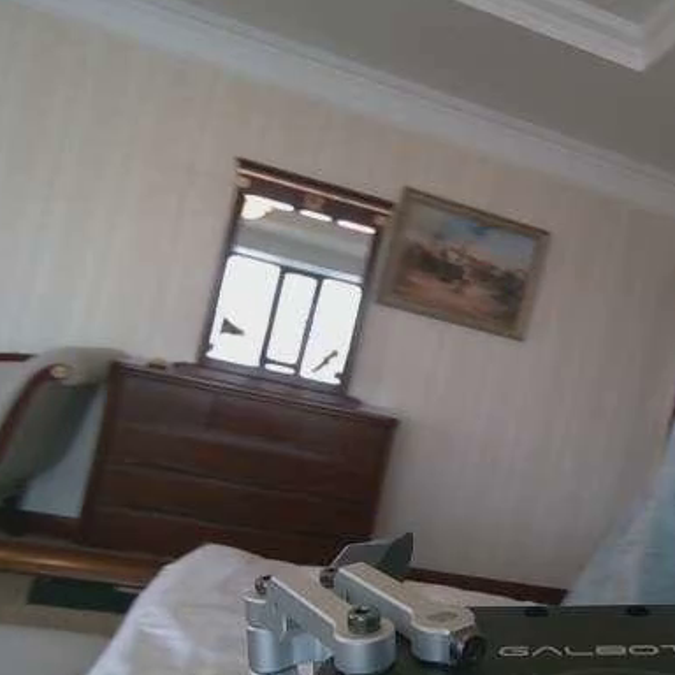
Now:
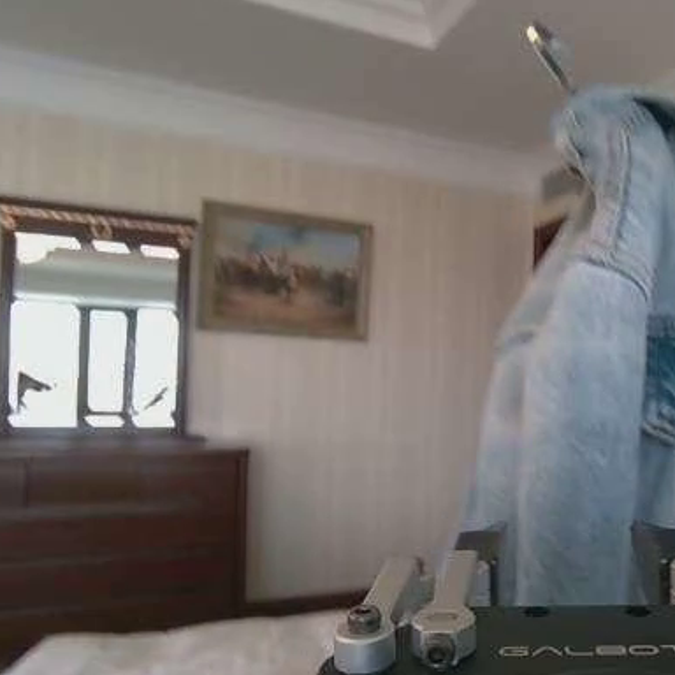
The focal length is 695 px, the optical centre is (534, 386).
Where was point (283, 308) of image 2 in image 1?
[454, 297]
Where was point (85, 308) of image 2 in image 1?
[283, 269]
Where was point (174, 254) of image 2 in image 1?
[369, 232]
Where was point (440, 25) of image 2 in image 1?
[655, 49]
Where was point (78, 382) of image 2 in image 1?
[265, 332]
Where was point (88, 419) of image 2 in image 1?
[267, 366]
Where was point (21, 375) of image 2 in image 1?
[224, 320]
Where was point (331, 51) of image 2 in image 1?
[544, 64]
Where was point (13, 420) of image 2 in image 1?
[209, 354]
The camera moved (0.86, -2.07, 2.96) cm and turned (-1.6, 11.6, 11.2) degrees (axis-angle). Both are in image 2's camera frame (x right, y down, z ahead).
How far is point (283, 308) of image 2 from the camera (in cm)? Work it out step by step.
Match in image 1: (454, 297)
Lens distortion: small
Corrected for the turn = (454, 297) rotated by (1.6, -11.6, -11.2) degrees = (287, 305)
Shift in x = 287 - 283 = 4 px, too small to triangulate
Depth by eye ~ 330.6 cm
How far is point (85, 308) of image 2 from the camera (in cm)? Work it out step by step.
Match in image 1: (283, 269)
Lens distortion: small
Corrected for the turn = (283, 269) rotated by (1.6, -11.6, -11.2) degrees = (85, 307)
Shift in y = 307 - 308 = -1 px, too small to triangulate
Depth by eye ~ 291.3 cm
